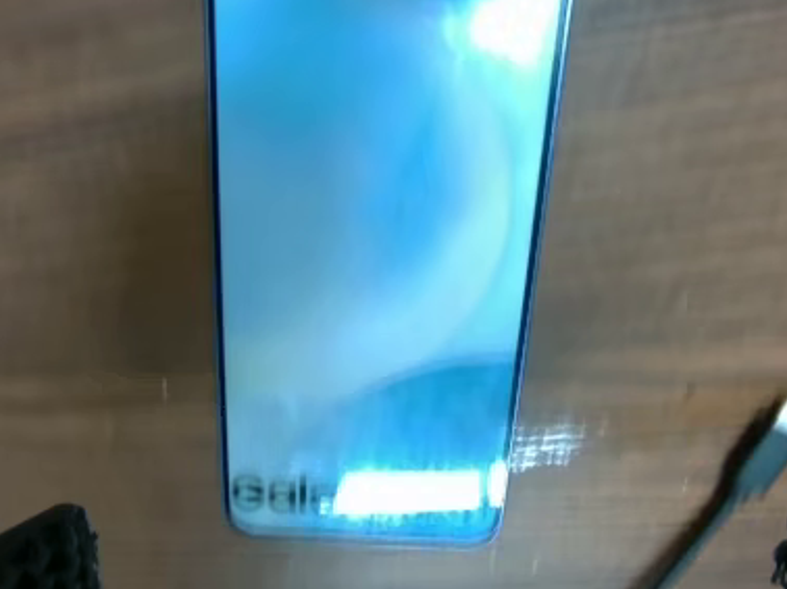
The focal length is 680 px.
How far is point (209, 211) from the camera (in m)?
0.160
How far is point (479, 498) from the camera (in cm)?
18.0
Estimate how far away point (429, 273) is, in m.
0.159
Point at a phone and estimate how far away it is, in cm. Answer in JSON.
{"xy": [390, 28], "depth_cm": 14.0}
